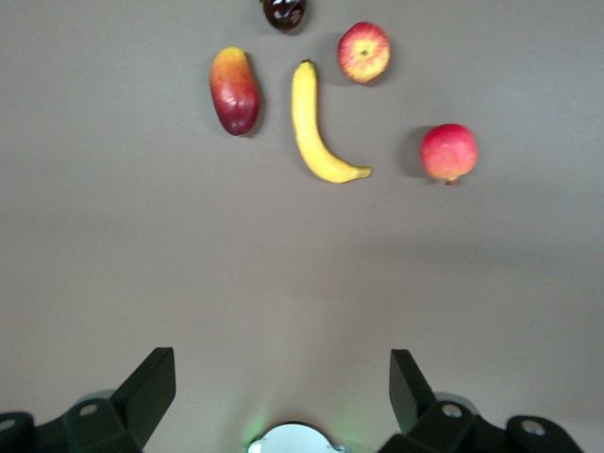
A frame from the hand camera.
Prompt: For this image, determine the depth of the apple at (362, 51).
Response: Depth: 47.6 cm.

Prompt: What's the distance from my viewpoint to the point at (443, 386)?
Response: Depth: 66.4 cm.

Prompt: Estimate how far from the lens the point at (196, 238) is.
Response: Its depth is about 63.7 cm.

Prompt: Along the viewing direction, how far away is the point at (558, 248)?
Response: It's 57.8 cm away.

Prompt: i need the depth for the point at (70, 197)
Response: Somewhere near 63.6 cm.

